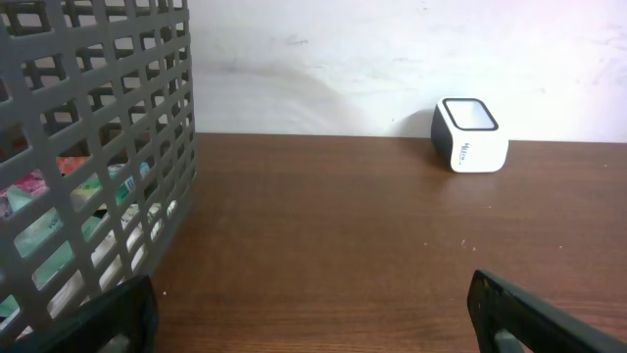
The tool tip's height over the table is 17.2 cm.
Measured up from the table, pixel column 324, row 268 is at 0.0 cm.
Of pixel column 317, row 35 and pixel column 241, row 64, pixel column 317, row 35 is higher.
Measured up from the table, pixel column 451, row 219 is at 0.0 cm.
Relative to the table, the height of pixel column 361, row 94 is 8.2 cm.
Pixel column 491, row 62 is 14.5 cm above the table.
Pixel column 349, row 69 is 12.5 cm above the table.
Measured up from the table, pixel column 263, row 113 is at 3.9 cm.
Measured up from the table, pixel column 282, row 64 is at 13.1 cm.
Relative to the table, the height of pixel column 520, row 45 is 17.5 cm.
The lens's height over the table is 25.0 cm.
